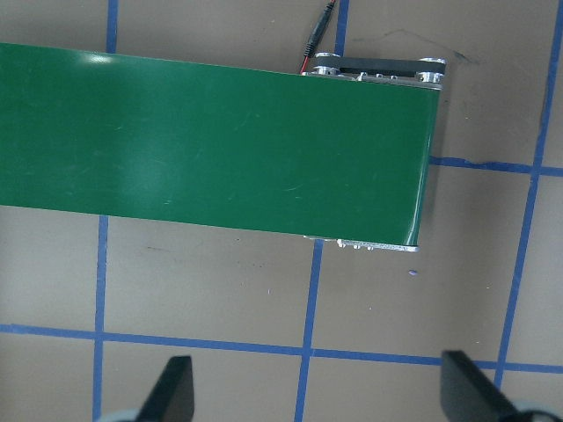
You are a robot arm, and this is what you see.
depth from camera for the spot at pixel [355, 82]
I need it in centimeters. 37.2 centimeters.
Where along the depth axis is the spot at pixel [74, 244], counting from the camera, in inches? 17.9 inches.
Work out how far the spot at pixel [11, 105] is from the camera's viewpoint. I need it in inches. 14.5 inches.
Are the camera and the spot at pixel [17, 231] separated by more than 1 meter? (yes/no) No.
